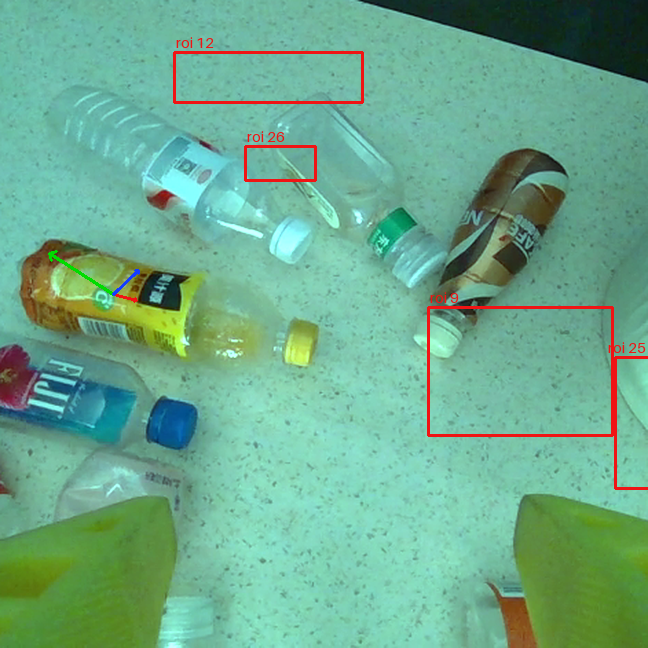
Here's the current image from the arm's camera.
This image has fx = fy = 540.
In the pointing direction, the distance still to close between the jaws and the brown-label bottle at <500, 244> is 29.5 cm.
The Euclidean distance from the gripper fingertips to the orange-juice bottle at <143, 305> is 28.8 cm.
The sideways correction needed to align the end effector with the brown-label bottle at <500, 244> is 11.2 cm right.
